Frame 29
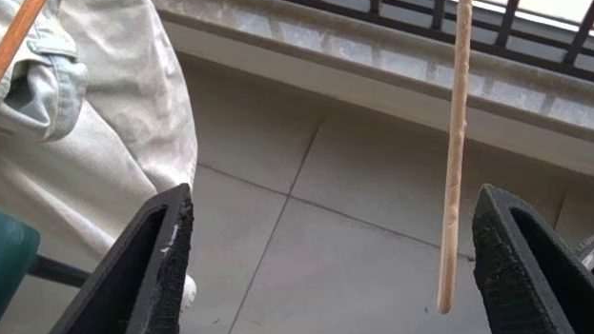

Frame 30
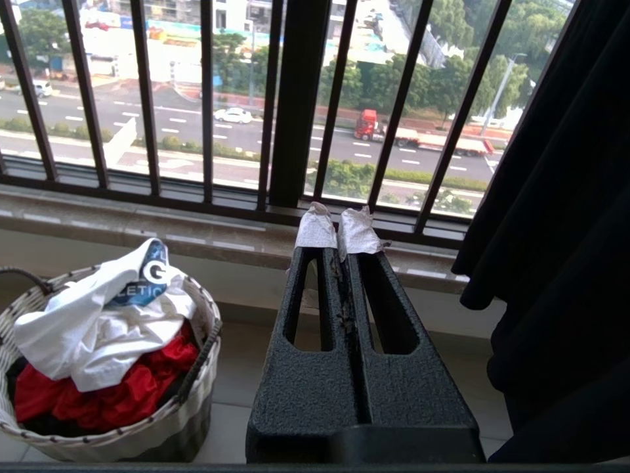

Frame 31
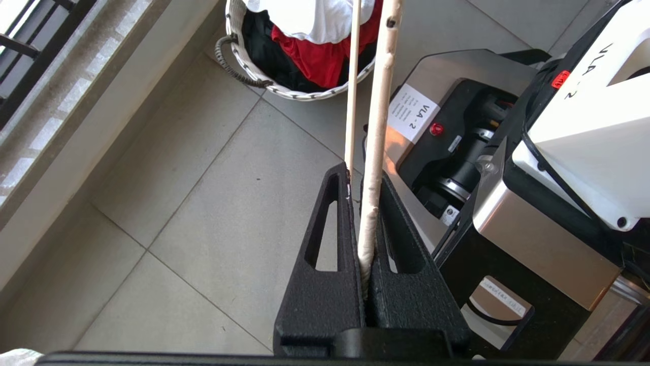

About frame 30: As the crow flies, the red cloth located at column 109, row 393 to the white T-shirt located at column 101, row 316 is 0.1 m.
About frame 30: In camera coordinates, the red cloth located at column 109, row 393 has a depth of 0.6 m.
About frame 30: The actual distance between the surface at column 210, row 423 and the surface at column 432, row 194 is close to 0.7 m.
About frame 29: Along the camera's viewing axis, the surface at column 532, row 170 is 1.4 m out.
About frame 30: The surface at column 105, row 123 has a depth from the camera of 1.0 m.
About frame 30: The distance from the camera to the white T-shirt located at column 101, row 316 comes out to 0.6 m.
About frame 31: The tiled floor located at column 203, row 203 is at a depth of 1.0 m.
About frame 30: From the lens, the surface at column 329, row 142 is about 1.0 m away.
